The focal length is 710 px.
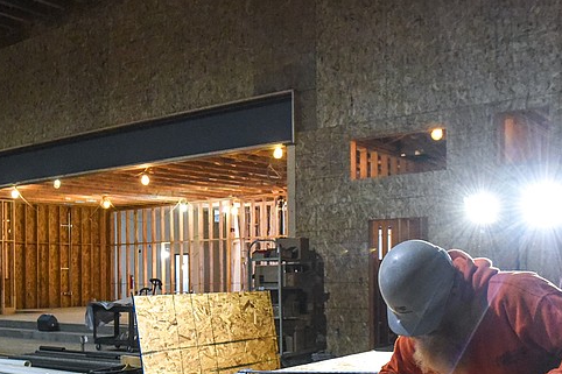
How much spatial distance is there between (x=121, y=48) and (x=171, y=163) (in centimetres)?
275

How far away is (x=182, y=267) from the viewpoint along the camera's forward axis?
21435 mm

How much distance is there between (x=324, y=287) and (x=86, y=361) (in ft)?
13.7

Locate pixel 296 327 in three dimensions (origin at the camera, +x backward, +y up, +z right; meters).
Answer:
(-11.52, -2.35, 0.25)

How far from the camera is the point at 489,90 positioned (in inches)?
429

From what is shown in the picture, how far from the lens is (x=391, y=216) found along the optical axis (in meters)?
11.6

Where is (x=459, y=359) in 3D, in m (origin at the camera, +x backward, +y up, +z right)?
(-2.68, -0.66, 0.68)

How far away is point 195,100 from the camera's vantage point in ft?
46.7

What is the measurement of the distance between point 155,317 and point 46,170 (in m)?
11.8

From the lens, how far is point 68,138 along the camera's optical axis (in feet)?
54.6

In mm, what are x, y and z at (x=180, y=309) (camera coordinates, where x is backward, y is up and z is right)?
(-6643, -1181, -971)

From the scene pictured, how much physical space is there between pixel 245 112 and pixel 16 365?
6.20 m

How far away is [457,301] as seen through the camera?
104 inches

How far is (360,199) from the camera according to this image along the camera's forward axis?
471 inches

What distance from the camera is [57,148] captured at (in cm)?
1710

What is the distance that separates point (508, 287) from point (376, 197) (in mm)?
9149

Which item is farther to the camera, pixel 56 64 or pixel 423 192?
pixel 56 64

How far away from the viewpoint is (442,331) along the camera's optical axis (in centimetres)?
266

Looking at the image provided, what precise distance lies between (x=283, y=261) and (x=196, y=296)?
4411 millimetres
